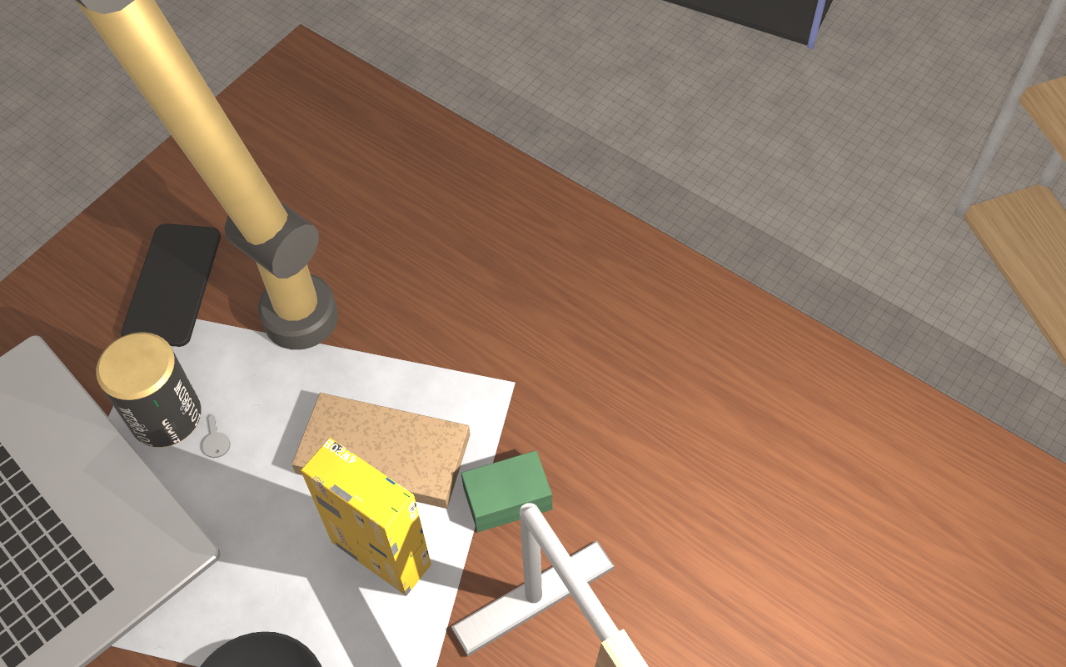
What is the length of the can located at 149,389 at its widest or tallest, whichever is longer?
around 12.3 cm
Do you know how wide the block located at 505,490 is?
around 7.8 cm
how far is it the phone located at 172,283 to the can located at 149,389
around 21.6 cm
How broad is the can located at 149,389?
around 7.2 cm
Checking: how far is the phone located at 172,283 from my camera right now?
around 131.5 cm
